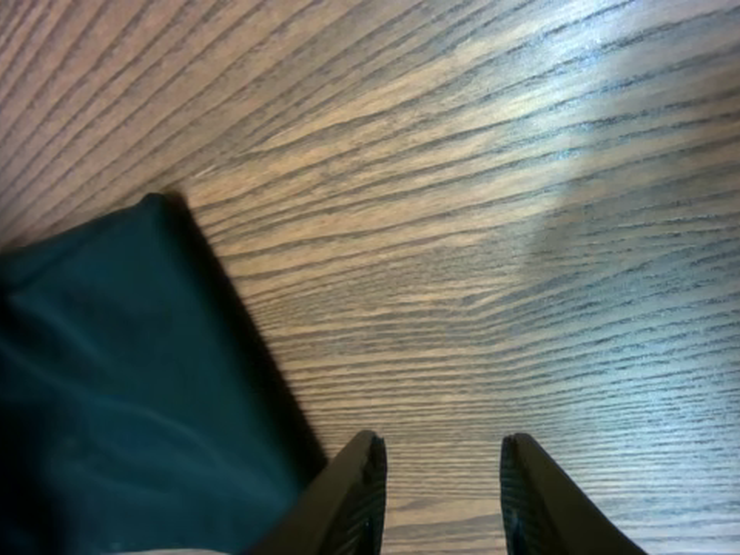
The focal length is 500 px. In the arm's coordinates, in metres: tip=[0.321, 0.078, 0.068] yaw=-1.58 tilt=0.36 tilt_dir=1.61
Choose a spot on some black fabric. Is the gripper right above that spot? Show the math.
Black fabric: at (134, 446)
Going straight down, the gripper lands at: (527, 285)
Gap right in the image: about -0.211 m
Gap up in the image: about -0.136 m
Image right, in the arm's axes = (cos(yaw), sin(yaw)) = (cos(-1.58), sin(-1.58)) = (-0.009, -1.000)
Image up, in the arm's axes = (-sin(yaw), cos(yaw)) = (1.000, -0.009)
Move = gap right * image right + gap up * image up = -0.211 * (-0.009, -1.000) + (-0.136) * (1.000, -0.009) = (-0.134, 0.212) m
Goal = tip + move = (0.321, 0.078) + (-0.134, 0.212) = (0.187, 0.290) m
Distance to move = sqrt((-0.134)^2 + 0.212^2) = 0.251 m
Lined up (within 0.02 m)? 0.251 >= 0.02, so no
